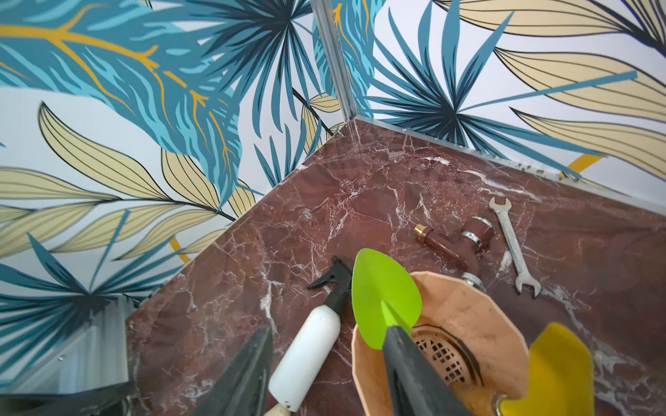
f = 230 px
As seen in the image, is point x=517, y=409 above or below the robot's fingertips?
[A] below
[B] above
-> [A]
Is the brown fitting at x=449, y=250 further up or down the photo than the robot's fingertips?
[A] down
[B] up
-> [B]
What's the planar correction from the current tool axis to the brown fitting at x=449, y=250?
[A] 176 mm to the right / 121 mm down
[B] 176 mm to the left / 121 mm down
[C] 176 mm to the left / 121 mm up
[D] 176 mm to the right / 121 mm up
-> [A]
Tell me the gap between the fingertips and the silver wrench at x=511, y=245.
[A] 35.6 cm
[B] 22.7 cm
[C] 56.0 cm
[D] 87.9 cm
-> [A]
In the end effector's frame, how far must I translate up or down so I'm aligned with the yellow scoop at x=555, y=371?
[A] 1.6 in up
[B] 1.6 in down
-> [B]
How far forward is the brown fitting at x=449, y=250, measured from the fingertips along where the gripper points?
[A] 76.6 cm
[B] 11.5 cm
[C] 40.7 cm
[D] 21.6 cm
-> [D]
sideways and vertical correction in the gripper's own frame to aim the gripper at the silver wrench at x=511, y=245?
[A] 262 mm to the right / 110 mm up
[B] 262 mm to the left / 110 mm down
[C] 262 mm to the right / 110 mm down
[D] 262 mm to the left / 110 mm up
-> [C]
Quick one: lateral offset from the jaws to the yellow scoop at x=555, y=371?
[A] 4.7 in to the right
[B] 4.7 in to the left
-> [A]
